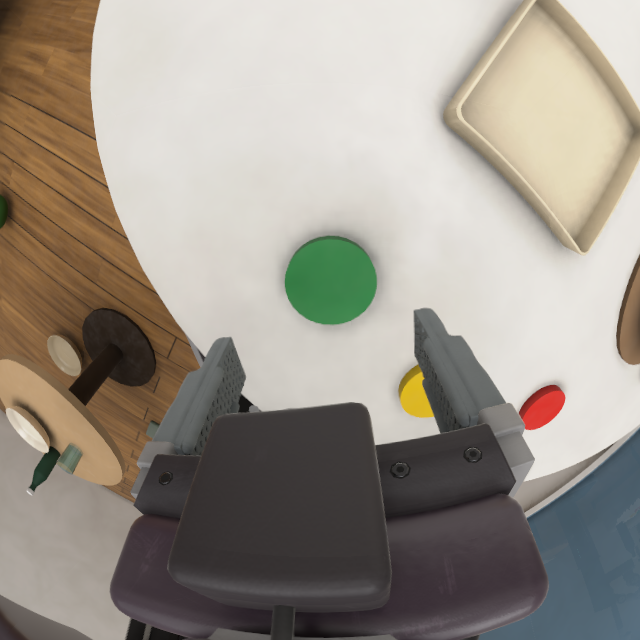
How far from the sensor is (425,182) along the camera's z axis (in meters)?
0.197

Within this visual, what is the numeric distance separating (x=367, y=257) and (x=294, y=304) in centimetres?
6.7

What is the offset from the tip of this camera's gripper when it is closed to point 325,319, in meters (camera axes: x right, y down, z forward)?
(0.002, -0.014, 0.082)

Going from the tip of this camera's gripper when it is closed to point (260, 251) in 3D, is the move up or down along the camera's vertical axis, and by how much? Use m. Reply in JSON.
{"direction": "up", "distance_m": 0.066}

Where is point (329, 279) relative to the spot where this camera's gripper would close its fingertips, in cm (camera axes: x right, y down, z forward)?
(0.5, -4.4, 6.6)

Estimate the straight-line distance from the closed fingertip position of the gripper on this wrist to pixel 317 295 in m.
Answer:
0.079

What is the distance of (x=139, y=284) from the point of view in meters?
1.053

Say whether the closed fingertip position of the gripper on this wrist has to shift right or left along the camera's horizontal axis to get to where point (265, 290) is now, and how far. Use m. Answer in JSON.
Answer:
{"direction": "left", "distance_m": 0.047}

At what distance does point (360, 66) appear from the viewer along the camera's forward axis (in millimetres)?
156

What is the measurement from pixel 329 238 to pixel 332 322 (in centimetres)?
6.8

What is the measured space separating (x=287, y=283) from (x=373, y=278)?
6.5 centimetres

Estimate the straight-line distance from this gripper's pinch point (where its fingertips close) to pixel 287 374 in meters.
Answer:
0.136

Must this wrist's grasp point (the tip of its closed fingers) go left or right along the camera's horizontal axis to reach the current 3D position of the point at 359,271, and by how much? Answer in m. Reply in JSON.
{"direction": "right", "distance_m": 0.027}

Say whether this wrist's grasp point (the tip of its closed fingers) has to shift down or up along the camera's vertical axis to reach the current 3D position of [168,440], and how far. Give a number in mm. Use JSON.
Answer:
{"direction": "down", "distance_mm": 29}

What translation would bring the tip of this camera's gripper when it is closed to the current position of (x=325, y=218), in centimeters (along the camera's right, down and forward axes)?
(0.2, -8.8, 5.5)

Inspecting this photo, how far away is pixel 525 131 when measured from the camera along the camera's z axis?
0.165m

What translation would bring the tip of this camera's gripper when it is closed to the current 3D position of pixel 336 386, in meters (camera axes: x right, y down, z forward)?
(0.014, 0.051, 0.132)

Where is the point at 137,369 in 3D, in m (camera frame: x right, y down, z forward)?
(-0.859, 0.233, 1.231)

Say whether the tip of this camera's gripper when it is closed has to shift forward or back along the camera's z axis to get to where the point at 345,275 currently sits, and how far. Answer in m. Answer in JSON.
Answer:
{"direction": "forward", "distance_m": 0.064}

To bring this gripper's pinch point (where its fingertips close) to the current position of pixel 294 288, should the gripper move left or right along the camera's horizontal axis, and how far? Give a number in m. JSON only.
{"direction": "left", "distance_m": 0.022}
